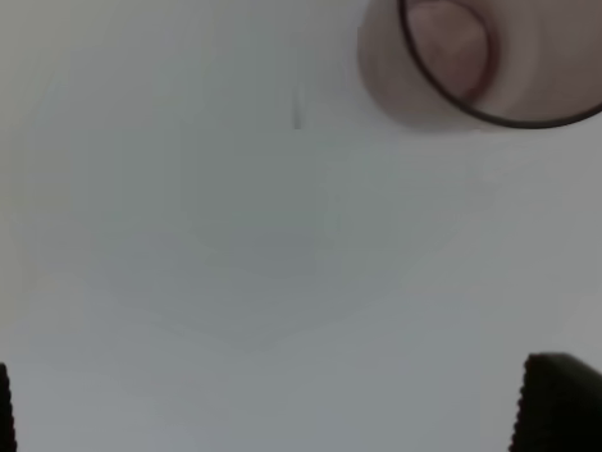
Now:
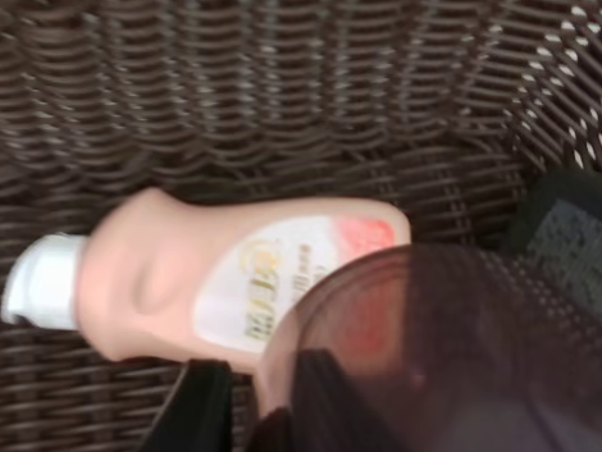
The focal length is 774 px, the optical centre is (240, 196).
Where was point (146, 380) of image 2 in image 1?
out of view
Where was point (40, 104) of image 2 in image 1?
out of view
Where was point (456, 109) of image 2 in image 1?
out of view
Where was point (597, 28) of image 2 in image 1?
out of view
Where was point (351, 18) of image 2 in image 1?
out of view
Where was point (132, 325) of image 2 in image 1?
out of view
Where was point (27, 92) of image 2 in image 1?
out of view
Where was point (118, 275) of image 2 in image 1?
out of view
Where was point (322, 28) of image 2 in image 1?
out of view
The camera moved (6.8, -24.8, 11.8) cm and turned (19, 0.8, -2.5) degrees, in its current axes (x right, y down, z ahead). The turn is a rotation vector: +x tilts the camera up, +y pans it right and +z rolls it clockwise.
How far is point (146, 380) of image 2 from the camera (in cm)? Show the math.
Match in image 1: out of view, so can't triangulate
Depth ≈ 24.6 cm
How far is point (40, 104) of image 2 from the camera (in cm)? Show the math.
Match in image 1: out of view, so can't triangulate
Depth ≈ 23.8 cm
